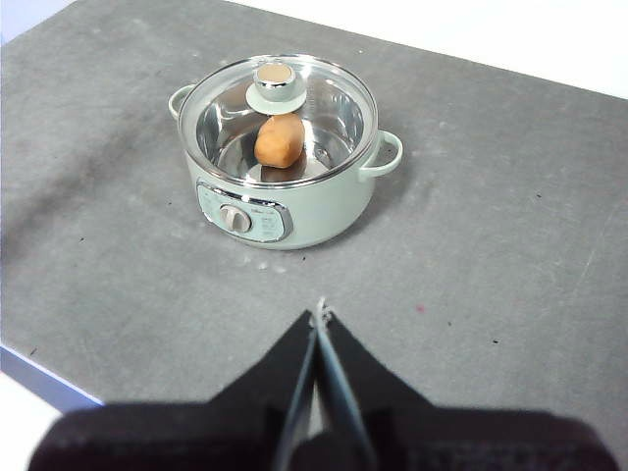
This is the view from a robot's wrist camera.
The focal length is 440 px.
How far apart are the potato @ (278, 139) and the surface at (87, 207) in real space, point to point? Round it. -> 29cm
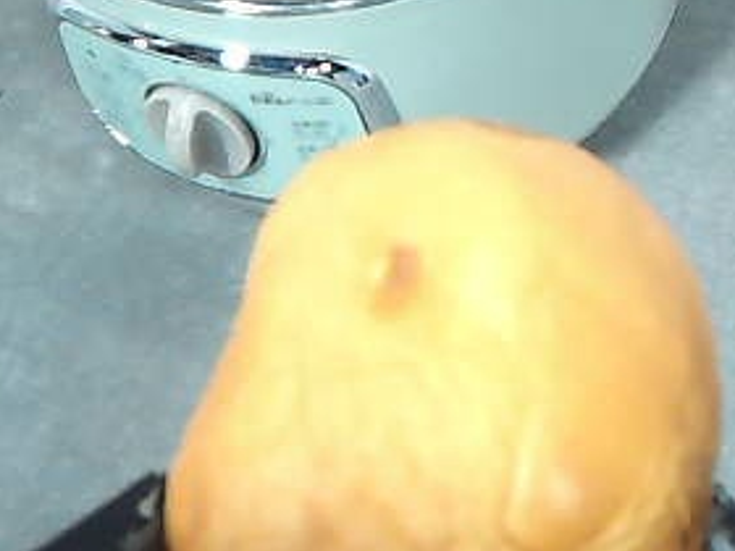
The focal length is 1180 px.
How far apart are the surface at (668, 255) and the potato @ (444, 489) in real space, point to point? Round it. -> 3cm
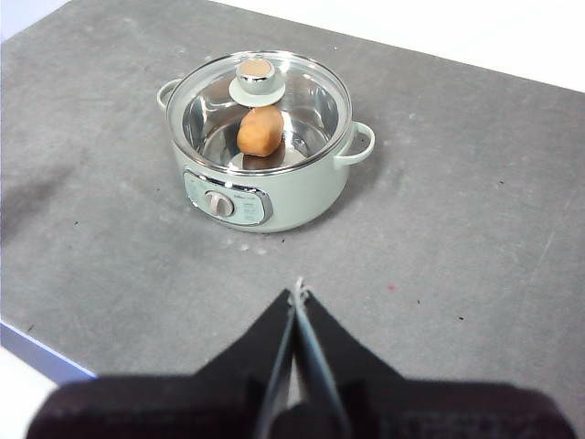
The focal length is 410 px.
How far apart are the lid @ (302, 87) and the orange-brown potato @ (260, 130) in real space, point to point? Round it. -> 9cm
